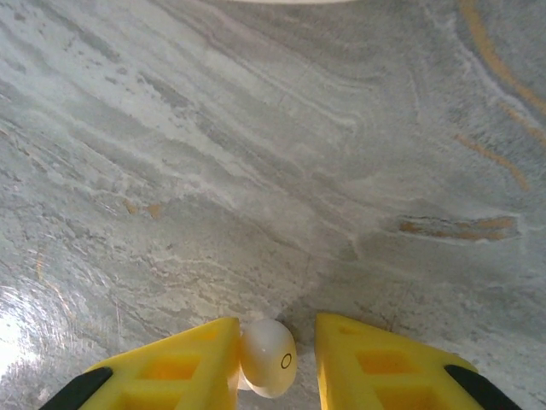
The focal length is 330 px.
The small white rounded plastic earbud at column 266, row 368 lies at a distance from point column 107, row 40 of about 0.090 meters.
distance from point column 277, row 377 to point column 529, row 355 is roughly 0.062 meters
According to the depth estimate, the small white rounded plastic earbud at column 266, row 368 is 0.086 meters from the camera.
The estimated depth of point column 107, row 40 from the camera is 0.079 meters.
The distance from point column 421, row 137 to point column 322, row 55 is 0.027 meters.
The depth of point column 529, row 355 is 0.081 meters.
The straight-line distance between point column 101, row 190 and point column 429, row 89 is 0.088 meters.
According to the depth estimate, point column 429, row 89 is 0.066 meters from the camera.
